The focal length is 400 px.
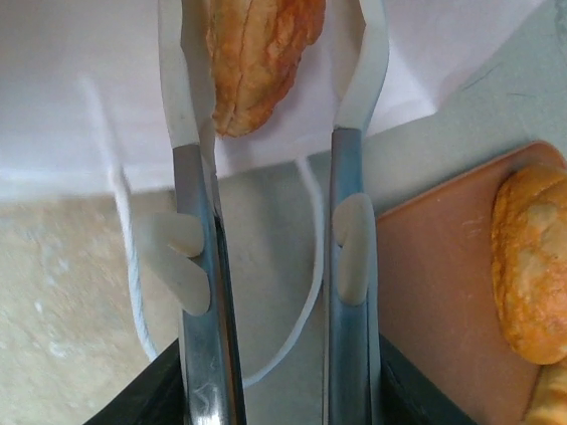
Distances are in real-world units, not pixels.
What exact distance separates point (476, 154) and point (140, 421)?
1.061ft

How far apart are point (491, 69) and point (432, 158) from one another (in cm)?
11.9

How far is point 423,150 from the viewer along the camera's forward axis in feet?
0.965

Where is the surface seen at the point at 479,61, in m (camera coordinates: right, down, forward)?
(0.167, -0.129, 0.341)

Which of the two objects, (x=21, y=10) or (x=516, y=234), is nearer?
(x=21, y=10)

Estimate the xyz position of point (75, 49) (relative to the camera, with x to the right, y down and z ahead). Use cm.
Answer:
(-10.7, -8.4, 20.0)

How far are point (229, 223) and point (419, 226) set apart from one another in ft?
0.448

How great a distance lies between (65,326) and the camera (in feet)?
0.582

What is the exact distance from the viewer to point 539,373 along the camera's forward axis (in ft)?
0.993

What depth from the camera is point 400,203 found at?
0.275 m

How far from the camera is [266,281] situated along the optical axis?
0.735ft

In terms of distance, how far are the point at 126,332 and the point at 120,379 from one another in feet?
0.072

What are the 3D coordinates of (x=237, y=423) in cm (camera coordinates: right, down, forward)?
(-0.8, 3.9, 7.1)

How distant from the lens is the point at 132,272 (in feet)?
0.636

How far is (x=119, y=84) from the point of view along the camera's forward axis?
0.677ft

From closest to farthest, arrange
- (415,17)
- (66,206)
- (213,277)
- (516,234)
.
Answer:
(213,277), (66,206), (516,234), (415,17)

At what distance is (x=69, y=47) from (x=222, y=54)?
0.338 feet

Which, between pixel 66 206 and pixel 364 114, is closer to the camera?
pixel 364 114

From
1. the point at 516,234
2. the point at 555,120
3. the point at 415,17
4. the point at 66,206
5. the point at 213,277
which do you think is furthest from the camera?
the point at 555,120

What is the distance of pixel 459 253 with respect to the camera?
28.8 cm

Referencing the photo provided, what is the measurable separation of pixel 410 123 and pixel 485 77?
104 millimetres

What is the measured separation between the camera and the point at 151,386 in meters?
0.068

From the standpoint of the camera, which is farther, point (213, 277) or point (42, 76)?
point (42, 76)
